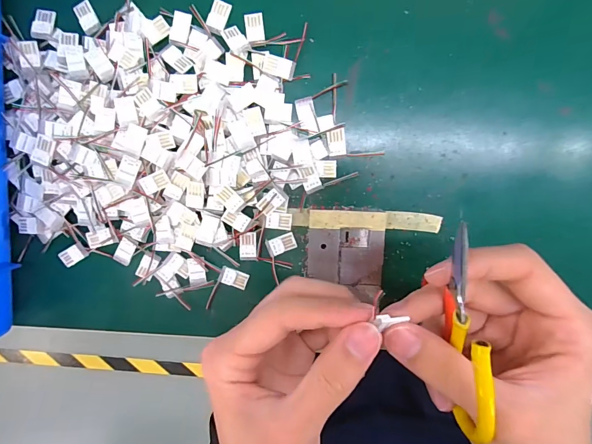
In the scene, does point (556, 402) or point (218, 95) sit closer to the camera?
point (556, 402)

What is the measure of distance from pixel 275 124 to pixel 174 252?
112 millimetres

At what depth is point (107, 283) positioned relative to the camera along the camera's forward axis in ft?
0.866

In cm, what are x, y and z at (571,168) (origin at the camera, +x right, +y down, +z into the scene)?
(17.9, -3.5, 24.3)

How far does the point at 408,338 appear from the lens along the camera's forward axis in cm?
16.8

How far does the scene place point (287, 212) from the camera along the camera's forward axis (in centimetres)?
25.0

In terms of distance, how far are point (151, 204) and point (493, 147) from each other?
228 mm

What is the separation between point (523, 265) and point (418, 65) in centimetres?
14.1

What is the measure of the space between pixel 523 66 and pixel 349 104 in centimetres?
11.0

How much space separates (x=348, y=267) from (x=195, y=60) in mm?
168

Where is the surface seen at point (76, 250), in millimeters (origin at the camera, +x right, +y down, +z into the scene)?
(-156, 20, 256)

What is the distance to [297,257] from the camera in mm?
255

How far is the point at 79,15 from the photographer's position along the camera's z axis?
0.769ft

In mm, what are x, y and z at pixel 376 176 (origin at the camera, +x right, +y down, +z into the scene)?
(53, -30, 246)

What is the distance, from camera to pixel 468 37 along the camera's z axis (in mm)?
231

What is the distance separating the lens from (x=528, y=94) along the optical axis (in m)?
0.237

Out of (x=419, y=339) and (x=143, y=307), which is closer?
(x=419, y=339)

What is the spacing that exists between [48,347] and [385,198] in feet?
3.854

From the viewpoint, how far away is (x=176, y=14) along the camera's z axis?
0.757 feet

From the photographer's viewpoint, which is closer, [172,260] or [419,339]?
[419,339]

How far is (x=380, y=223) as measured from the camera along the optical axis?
0.793 ft
